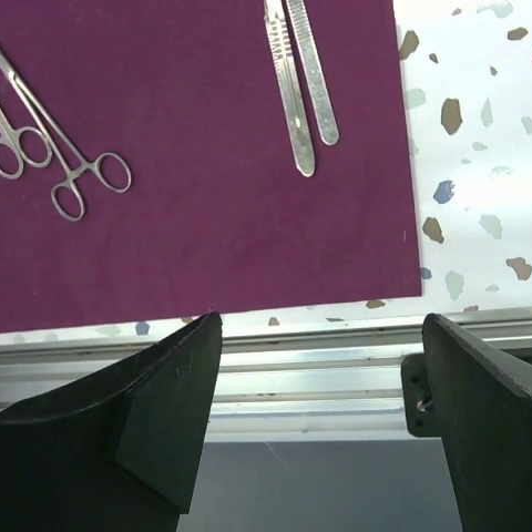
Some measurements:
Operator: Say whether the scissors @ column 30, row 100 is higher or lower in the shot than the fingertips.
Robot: higher
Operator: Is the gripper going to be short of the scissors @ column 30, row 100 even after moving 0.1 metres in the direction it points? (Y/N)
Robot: Y
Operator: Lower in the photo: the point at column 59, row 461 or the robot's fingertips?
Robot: the point at column 59, row 461
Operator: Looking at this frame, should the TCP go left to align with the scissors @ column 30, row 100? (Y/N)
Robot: Y
